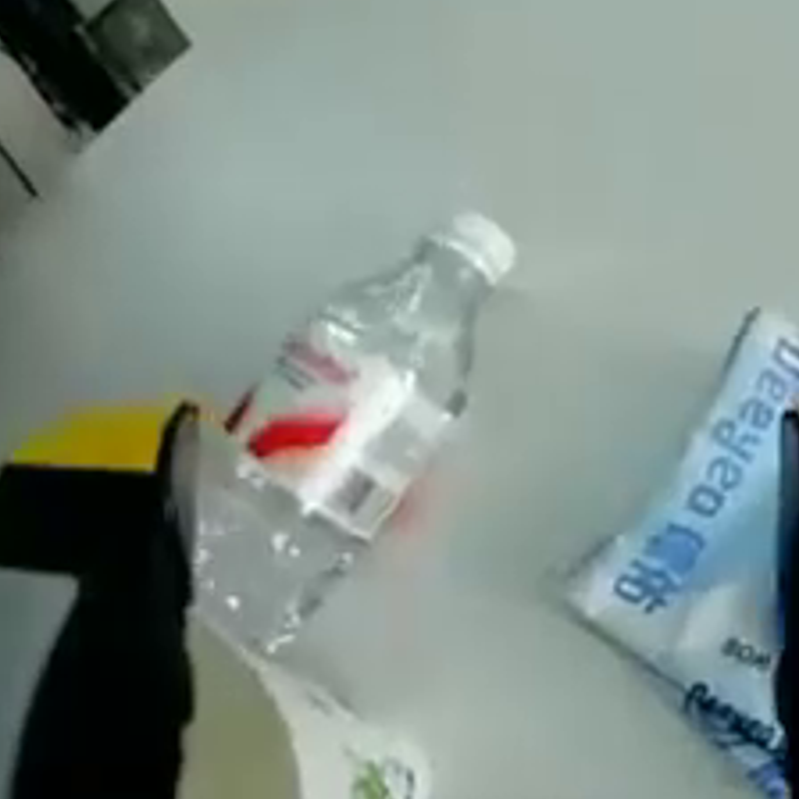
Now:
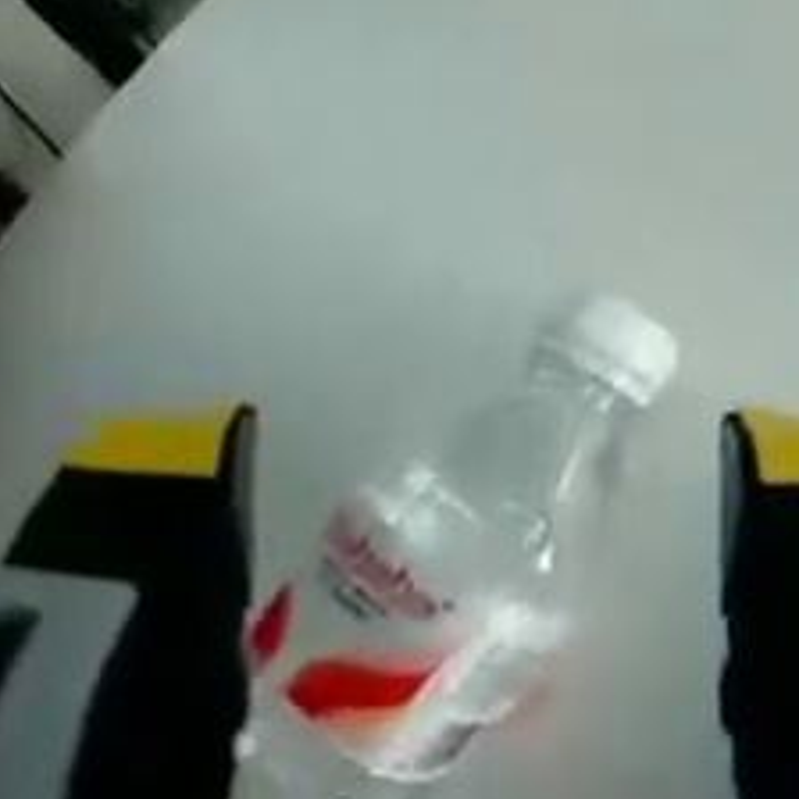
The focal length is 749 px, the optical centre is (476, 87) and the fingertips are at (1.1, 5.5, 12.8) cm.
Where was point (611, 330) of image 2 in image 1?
[470, 226]
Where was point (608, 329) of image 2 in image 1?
[468, 226]
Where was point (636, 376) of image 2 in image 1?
[488, 260]
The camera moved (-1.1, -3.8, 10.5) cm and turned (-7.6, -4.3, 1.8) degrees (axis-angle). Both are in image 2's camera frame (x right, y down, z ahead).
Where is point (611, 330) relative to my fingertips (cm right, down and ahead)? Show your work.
Match in image 1: (470, 226)
Lens distortion: small
Corrected for the turn = (470, 226) rotated by (7.6, 4.3, -1.8) degrees = (529, 125)
Parallax in y = 125 − 330 = -205 px
Pixels from centre = 125 − 87 = 38 px
Depth = (focal length × move down − pixels from centre × move ahead) ÷ parallax = (749 × (-3.8) − 38 × 10.5) ÷ (-205) = (-2846.2 − 399) ÷ (-205) = -3245.2 ÷ (-205) = 15.8 cm
Right of the camera ≈ 3.0 cm
Down from the camera ≈ 5.4 cm
Offset = (right, down, depth) − fingertips = (3.0, 5.4, 15.8) − (1.1, 5.5, 12.8) = (1.9, -0.1, 3.0) cm
Is that point where the fingertips would close? no
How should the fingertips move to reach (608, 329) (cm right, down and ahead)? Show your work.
Match in image 1: (468, 226)
Lens distortion: small
Corrected for the turn = (468, 226) rotated by (7.6, 4.3, -1.8) degrees = (527, 125)
Parallax in y = 125 − 329 = -204 px
Pixels from centre = 125 − 87 = 38 px
Depth = (focal length × move down − pixels from centre × move ahead) ÷ parallax = (749 × (-3.8) − 38 × 10.5) ÷ (-204) = (-2846.2 − 399) ÷ (-204) = -3245.2 ÷ (-204) = 15.9 cm
Right of the camera ≈ 2.9 cm
Down from the camera ≈ 5.4 cm
Offset = (right, down, depth) − fingertips = (2.9, 5.4, 15.9) − (1.1, 5.5, 12.8) = (1.8, -0.1, 3.1) cm
Is that point where the fingertips would close? no
